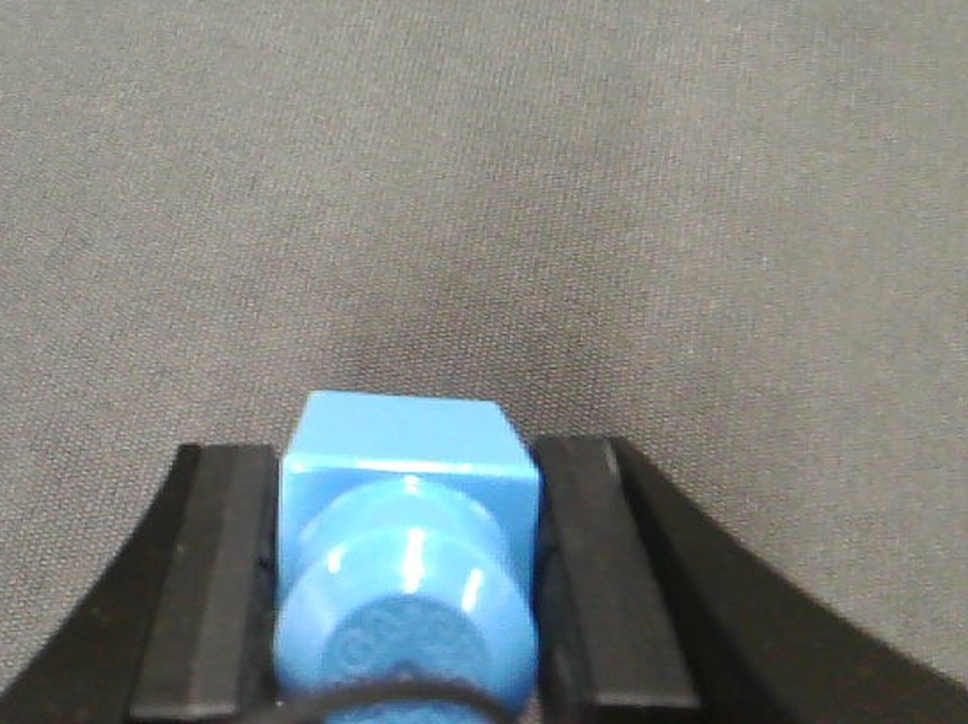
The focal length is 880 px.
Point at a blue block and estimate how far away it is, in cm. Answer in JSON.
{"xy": [409, 494], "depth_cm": 9.5}
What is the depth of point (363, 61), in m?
0.318
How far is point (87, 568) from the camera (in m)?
0.257
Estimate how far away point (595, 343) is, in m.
0.281
